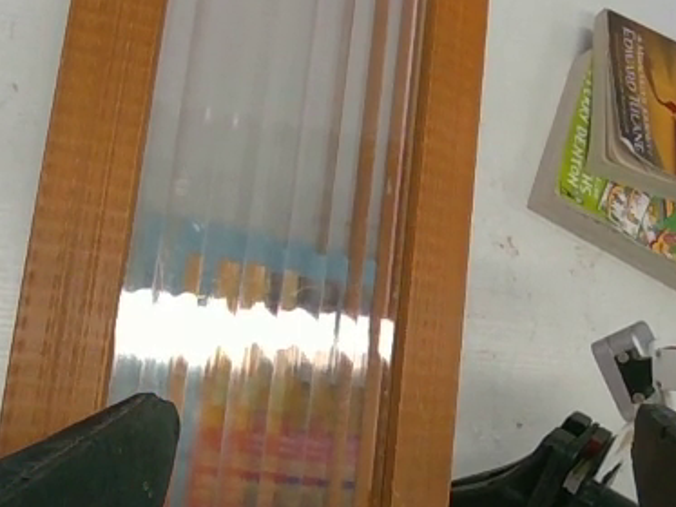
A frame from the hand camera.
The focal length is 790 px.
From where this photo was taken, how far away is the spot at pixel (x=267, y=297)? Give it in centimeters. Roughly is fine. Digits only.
20
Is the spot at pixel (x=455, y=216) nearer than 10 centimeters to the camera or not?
no
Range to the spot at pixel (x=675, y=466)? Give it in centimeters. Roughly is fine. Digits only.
11
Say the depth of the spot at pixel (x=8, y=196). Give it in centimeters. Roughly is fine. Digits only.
46
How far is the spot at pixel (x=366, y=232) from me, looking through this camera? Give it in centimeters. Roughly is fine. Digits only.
21
